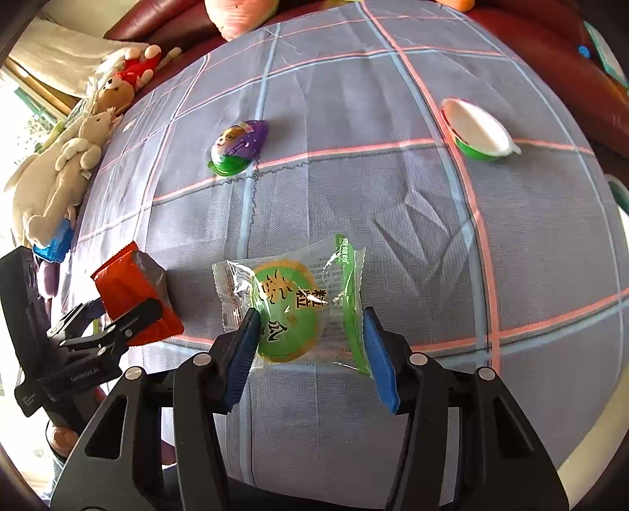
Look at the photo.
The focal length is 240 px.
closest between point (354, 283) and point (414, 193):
point (354, 283)
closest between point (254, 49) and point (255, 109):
point (255, 109)
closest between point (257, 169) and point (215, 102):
point (257, 169)
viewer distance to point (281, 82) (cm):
23.6
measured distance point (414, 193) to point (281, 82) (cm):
21.4
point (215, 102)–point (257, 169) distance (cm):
17.2
